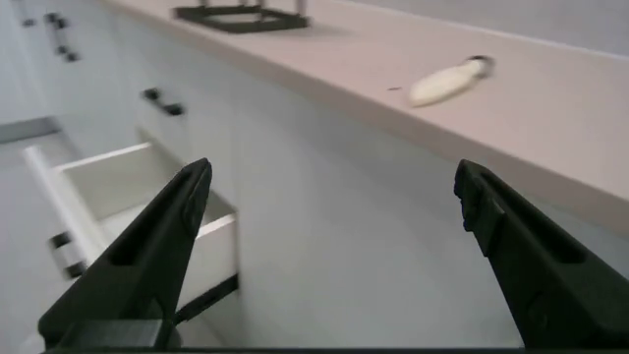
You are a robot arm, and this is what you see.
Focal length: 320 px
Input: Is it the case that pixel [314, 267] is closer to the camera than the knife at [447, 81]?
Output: no
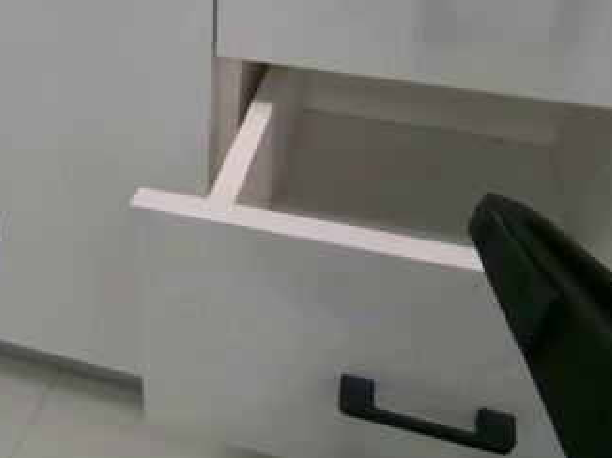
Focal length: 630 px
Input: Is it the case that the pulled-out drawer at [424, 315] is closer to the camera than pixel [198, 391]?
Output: yes
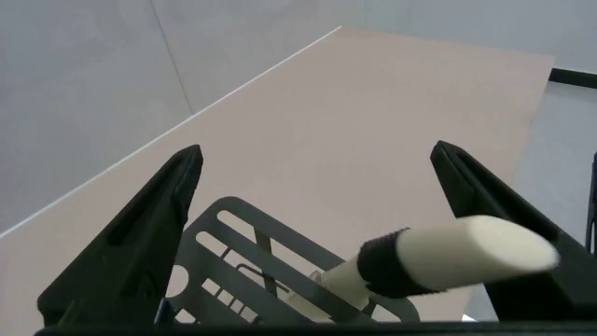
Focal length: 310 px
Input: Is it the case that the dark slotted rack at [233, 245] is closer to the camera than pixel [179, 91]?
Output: yes
